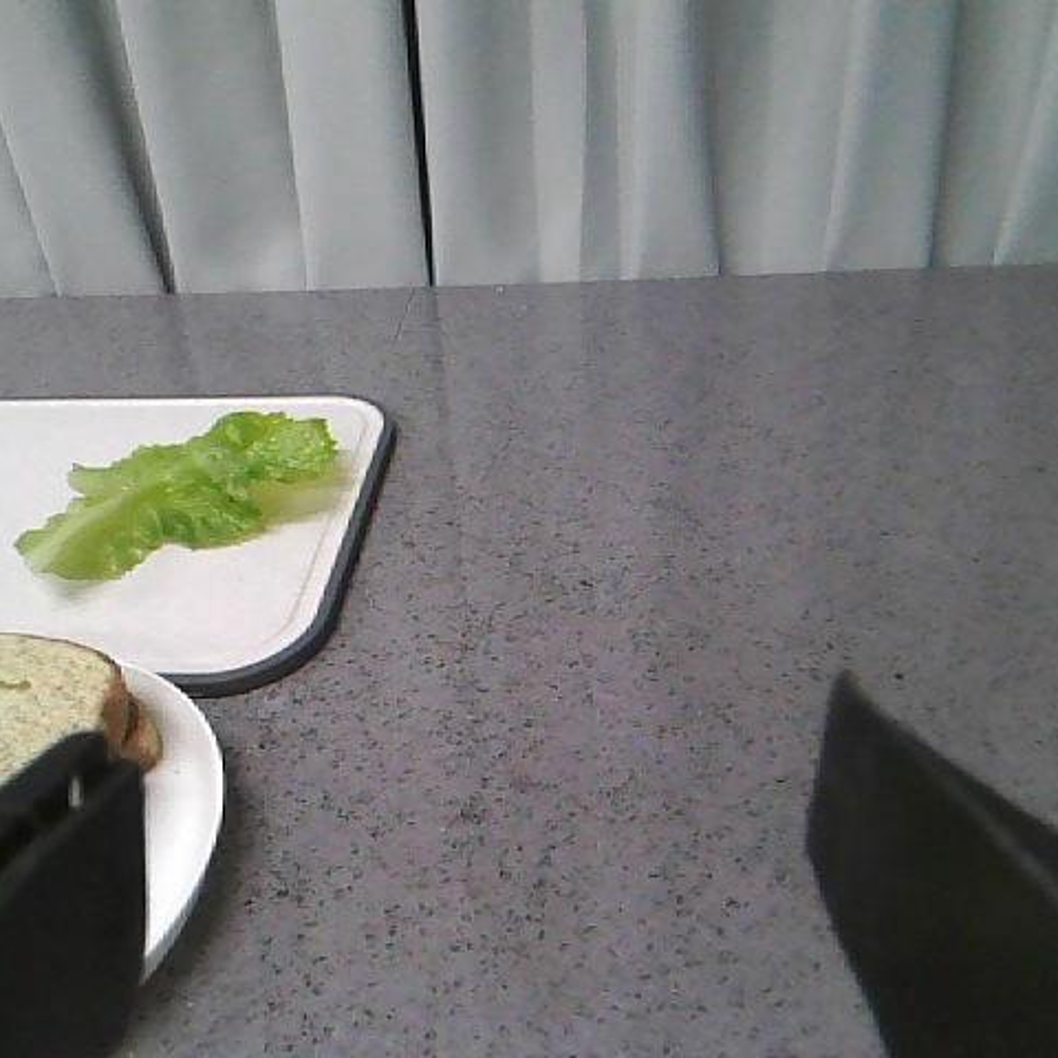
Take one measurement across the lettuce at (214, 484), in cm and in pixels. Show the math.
True span ~ 15.1 cm
Opposite edges: (19, 550), (335, 444)
Span in the image = sqrt((335 - 19)**2 + (550 - 444)**2) = 333 px
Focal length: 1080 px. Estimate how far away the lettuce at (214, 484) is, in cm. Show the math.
Depth = focal length * true span / span in the image = 1080 * 15.1 / 333 = 49.0 cm
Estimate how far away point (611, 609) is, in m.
0.447
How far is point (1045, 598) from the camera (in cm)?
43.4
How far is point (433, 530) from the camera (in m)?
0.509
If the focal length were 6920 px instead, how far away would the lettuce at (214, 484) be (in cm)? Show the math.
Depth = focal length * true span / span in the image = 6920 * 15.1 / 333 = 313.8 cm
